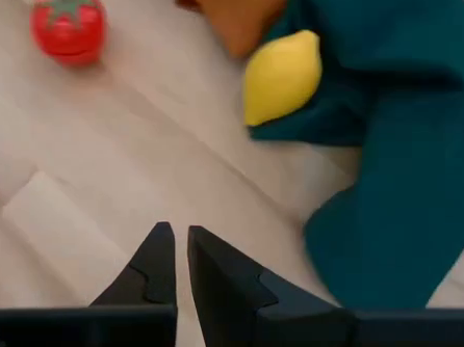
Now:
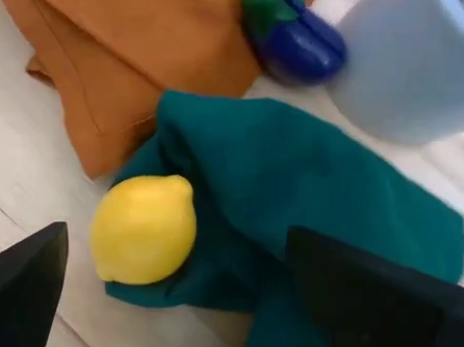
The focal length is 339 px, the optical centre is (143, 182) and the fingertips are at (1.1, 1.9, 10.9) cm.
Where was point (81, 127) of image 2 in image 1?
[226, 25]
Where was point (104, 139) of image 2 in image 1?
[244, 29]
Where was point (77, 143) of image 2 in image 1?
[224, 38]
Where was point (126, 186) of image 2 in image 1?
[266, 48]
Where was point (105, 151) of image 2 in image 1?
[245, 37]
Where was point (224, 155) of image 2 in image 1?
[341, 7]
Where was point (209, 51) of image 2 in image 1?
out of view
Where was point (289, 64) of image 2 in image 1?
out of view
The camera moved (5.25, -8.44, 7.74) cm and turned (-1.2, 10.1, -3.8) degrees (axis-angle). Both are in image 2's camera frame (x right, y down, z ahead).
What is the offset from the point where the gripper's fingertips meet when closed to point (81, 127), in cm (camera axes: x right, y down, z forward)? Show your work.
Match in image 1: (226, 25)
Lens distortion: small
With the camera's turn undone = (226, 25) rotated by (1.2, -10.1, 3.8) degrees = (175, 25)
Disparity in y = 25 - 127 = -102 px
Pixels from centre = 25 - 182 = -157 px
Depth = (focal length * move down - pixels from centre * move ahead) / disparity = (339 * (-8.44) - (-157) * 7.74) / (-102) = (-2861.16 - (-1215.18)) / (-102) = -1645.98 / (-102) = 16.1 cm
Right of the camera = (x - centre x) * depth / focal length = (81 - 143) * 16.1 / 339 = -2.9 cm
Down from the camera = (y - centre y) * depth / focal length = (127 - 182) * 16.1 / 339 = -2.6 cm
From the fingertips = (right, down, depth) - fingertips = (-2.9, -2.6, 16.1) - (1.1, 1.9, 10.9) = (-4.0, -4.5, 5.2) cm
Between the fingers? no
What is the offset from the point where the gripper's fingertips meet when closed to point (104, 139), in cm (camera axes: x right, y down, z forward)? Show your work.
Match in image 1: (244, 29)
Lens distortion: small
With the camera's turn undone = (244, 29) rotated by (1.2, -10.1, 3.8) degrees = (192, 31)
Disparity in y = 31 - 139 = -108 px
Pixels from centre = 31 - 182 = -151 px
Depth = (focal length * move down - pixels from centre * move ahead) / disparity = (339 * (-8.44) - (-151) * 7.74) / (-108) = (-2861.16 - (-1168.74)) / (-108) = -1692.42 / (-108) = 15.7 cm
Right of the camera = (x - centre x) * depth / focal length = (104 - 143) * 15.7 / 339 = -1.8 cm
Down from the camera = (y - centre y) * depth / focal length = (139 - 182) * 15.7 / 339 = -2.0 cm
From the fingertips = (right, down, depth) - fingertips = (-1.8, -2.0, 15.7) - (1.1, 1.9, 10.9) = (-2.9, -3.9, 4.8) cm
Between the fingers? no
